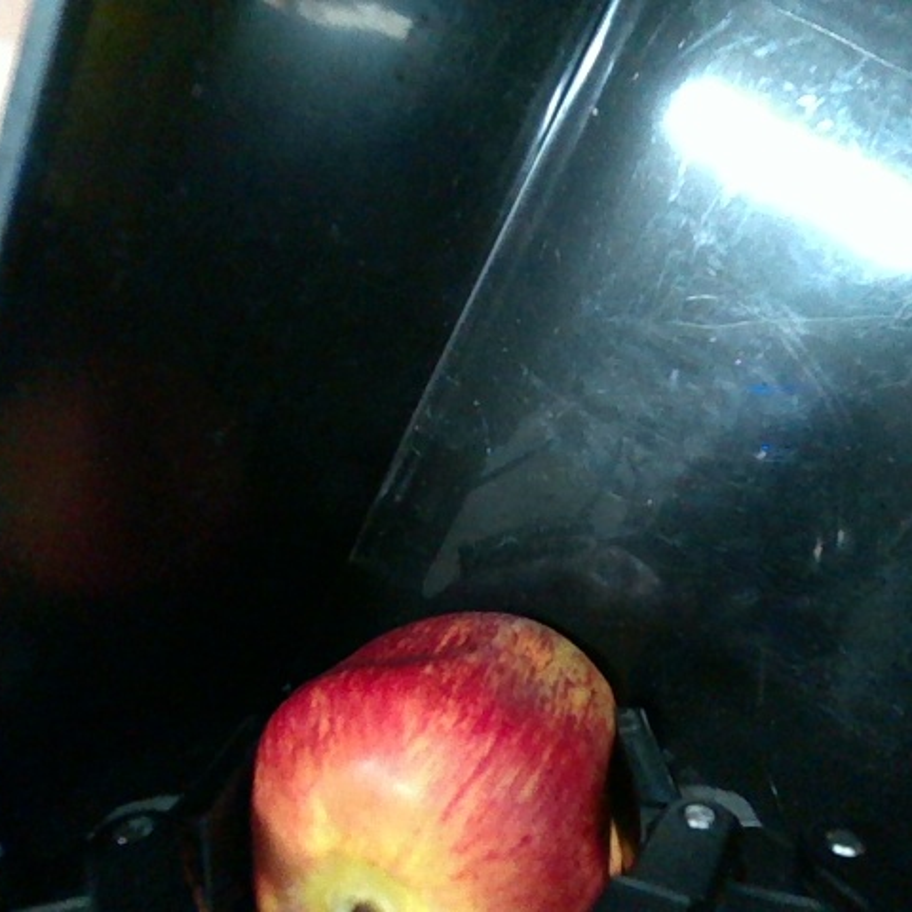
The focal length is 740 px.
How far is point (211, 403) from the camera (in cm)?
11.1
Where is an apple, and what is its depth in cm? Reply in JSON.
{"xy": [436, 770], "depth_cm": 11.1}
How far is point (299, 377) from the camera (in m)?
0.126
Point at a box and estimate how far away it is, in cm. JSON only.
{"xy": [793, 477], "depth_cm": 14.3}
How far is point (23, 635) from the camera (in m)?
0.105
